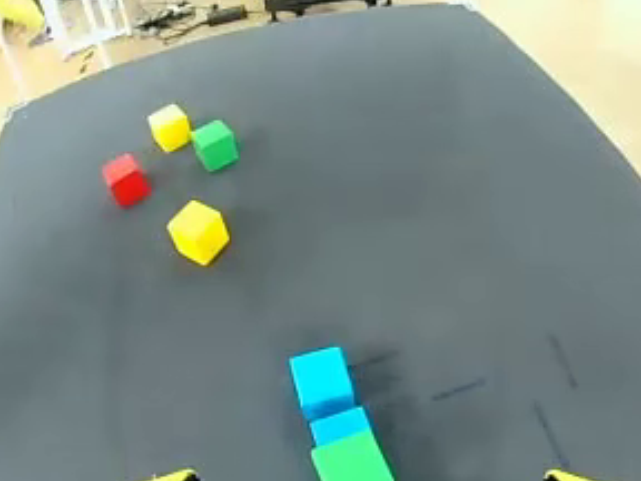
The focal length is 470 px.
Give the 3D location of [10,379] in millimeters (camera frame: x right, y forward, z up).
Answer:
(-249, 301, -96)

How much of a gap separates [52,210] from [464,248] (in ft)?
1.25

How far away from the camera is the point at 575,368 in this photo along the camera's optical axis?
0.27m

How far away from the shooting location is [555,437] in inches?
9.49

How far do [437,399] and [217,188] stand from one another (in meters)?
0.25

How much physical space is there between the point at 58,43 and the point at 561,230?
3.23 meters

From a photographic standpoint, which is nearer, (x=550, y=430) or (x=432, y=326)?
(x=550, y=430)

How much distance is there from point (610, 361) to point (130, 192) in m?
0.40

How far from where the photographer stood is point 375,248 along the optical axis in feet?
1.12

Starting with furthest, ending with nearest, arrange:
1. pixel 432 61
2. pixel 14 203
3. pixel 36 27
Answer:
pixel 36 27 > pixel 432 61 > pixel 14 203

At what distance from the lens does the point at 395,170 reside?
0.39 metres

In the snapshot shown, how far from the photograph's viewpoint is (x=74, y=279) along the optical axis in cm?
35.3

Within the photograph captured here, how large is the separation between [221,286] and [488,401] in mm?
199

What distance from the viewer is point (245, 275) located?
33.8cm

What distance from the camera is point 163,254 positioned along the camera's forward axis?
357 mm

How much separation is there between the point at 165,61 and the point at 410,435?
1.757 feet

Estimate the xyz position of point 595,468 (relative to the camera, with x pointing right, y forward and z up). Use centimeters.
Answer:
(16.4, 22.4, -13.5)

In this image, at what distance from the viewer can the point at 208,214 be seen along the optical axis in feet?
1.10

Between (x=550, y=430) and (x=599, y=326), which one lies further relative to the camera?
(x=599, y=326)

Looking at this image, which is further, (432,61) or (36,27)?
(36,27)

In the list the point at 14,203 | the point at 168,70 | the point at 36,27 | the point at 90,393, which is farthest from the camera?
the point at 36,27

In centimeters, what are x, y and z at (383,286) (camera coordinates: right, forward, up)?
(4.4, 32.1, -3.1)

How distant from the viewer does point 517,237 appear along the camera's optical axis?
33.9cm
